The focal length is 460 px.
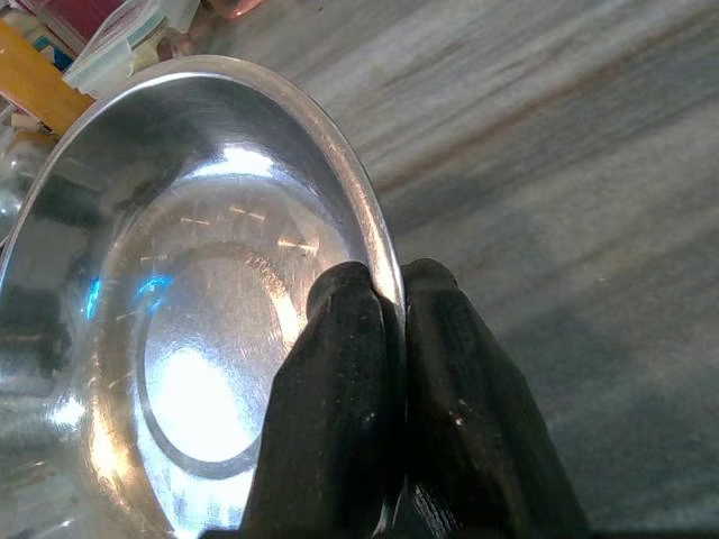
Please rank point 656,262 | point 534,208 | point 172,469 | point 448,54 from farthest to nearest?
point 448,54, point 172,469, point 534,208, point 656,262

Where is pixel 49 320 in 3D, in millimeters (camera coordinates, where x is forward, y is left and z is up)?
(166, 113, -20)

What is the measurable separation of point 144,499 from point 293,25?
28.3 centimetres

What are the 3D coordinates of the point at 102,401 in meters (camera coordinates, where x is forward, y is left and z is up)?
(0.167, 0.094, -0.050)

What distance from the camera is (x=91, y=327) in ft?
0.56

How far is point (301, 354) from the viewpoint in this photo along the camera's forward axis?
68 mm

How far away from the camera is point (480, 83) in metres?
0.17

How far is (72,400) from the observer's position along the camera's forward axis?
0.550 ft

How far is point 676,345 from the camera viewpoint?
90 mm

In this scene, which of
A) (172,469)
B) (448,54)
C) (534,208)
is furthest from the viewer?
(448,54)

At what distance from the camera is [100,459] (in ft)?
0.53

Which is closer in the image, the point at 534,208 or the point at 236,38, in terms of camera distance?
the point at 534,208

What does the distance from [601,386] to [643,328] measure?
1.5 centimetres

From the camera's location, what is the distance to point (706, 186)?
4.01 inches

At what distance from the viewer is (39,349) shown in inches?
6.51

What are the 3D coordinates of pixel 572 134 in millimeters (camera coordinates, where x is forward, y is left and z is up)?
(130, -61, 38)

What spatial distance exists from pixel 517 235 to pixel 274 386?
81mm

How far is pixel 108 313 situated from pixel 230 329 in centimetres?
6.2

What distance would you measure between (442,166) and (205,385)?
4.08 inches

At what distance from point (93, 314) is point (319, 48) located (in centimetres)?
18.4

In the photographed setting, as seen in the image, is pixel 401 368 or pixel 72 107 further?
pixel 72 107

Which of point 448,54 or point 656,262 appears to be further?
point 448,54

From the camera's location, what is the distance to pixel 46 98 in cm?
38.1
